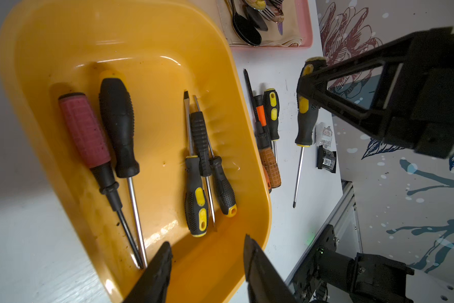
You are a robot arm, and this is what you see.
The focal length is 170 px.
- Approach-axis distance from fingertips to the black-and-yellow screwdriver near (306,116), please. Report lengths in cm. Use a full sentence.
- The forward offset of the black-and-yellow screwdriver near (306,116) from the gripper's fingertips along the tool axis is 9.3 centimeters.
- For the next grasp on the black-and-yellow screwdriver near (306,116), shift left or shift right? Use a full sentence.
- To grasp the black-and-yellow screwdriver near (306,116), the jaws have to slide right.
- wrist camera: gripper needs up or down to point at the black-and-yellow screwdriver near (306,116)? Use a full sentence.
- To line up on the black-and-yellow screwdriver near (306,116), the camera view shows the gripper should go up.
